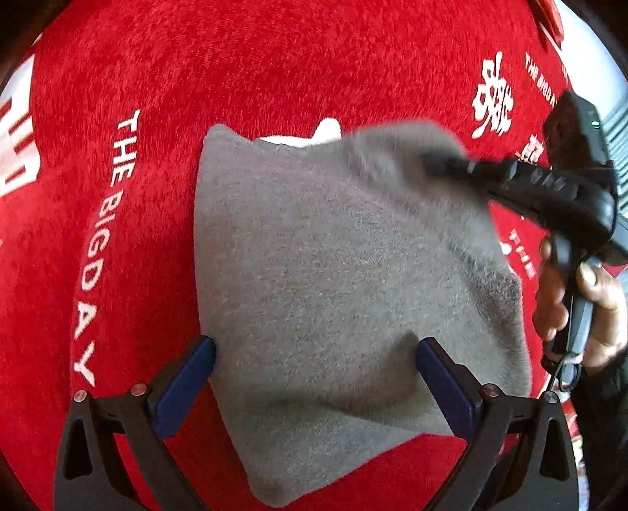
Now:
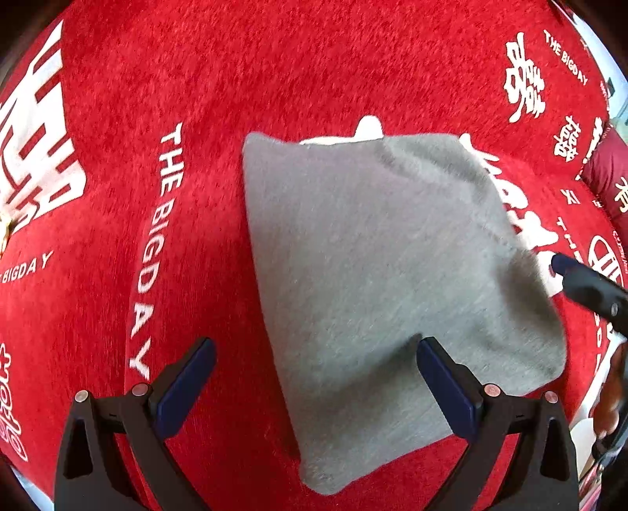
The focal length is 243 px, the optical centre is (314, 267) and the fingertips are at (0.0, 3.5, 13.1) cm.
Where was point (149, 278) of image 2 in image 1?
[93, 275]
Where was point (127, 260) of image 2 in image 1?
[73, 254]
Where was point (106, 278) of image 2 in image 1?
[52, 274]
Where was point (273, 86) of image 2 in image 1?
[237, 79]
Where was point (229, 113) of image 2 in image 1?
[189, 103]
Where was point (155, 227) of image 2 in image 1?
[101, 220]
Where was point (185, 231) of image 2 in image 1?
[131, 227]
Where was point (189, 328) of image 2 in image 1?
[132, 333]
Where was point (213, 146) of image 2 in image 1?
[168, 137]
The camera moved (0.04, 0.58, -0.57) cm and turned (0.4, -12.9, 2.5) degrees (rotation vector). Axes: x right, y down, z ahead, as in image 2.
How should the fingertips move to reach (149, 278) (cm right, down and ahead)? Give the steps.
In image 1: (93, 275)
Lens distortion: too large to triangulate
Depth: about 18.8 cm
Right of the camera: about -15.5 cm
Down from the camera: about 1.1 cm
Offset = (right, down, depth) - fingertips = (-15.5, 1.1, 18.8) - (0.0, 3.5, 13.1) = (-15.5, -2.4, 5.7) cm
Between the fingers? no
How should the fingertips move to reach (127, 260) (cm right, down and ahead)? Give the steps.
In image 1: (73, 254)
Lens distortion: too large to triangulate
Depth: about 20.6 cm
Right of the camera: about -20.5 cm
Down from the camera: about -0.8 cm
Offset = (right, down, depth) - fingertips = (-20.5, -0.8, 20.6) - (0.0, 3.5, 13.1) = (-20.5, -4.3, 7.5) cm
Between the fingers? no
